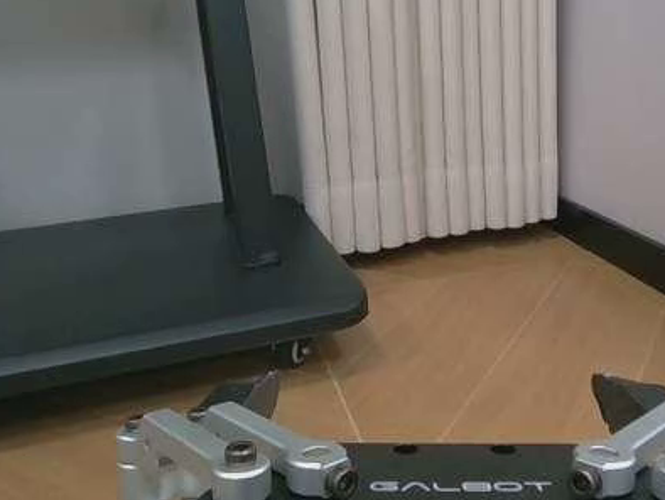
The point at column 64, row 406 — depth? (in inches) 26.5 inches.
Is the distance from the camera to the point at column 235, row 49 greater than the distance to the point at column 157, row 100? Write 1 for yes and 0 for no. 0
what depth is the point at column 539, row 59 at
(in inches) 35.5 inches.
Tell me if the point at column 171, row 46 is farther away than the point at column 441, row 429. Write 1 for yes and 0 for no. 1
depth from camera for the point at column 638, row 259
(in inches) 32.7 inches.
